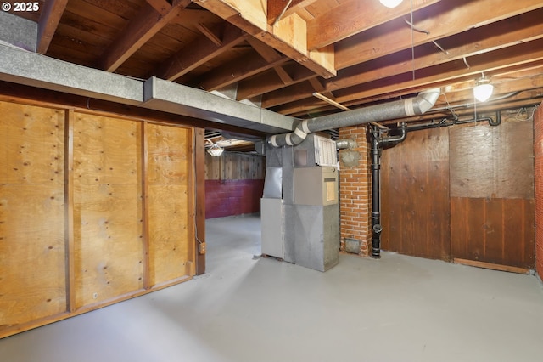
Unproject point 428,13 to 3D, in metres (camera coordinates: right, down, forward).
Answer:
(1.01, -1.07, 1.58)

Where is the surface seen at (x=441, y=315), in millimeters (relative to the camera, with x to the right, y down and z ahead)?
(1541, 1218, 2227)

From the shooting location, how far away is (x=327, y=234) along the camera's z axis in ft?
11.0

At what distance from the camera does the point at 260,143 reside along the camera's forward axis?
4.21 meters

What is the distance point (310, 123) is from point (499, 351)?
107 inches

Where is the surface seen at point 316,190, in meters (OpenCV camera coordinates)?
(0.61, 0.13, 3.38)

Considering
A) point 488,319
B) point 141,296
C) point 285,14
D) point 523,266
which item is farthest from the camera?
point 523,266

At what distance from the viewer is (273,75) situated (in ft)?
7.86

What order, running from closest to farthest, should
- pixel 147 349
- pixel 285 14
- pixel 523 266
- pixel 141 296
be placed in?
pixel 285 14
pixel 147 349
pixel 141 296
pixel 523 266

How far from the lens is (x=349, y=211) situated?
3988mm

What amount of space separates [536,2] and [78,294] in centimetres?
391

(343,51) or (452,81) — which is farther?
(452,81)

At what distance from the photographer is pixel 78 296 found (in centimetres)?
233

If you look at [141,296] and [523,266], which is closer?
[141,296]

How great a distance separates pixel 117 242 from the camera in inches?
101

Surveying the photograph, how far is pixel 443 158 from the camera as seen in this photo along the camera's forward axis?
3713 mm

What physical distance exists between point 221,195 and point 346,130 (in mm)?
5282

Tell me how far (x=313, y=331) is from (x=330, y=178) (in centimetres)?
201

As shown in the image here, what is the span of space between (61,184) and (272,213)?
259cm

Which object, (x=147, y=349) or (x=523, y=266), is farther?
(x=523, y=266)

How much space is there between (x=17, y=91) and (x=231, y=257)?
3.15 metres

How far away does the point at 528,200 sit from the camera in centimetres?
318

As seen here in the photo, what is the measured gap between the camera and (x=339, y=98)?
280 centimetres
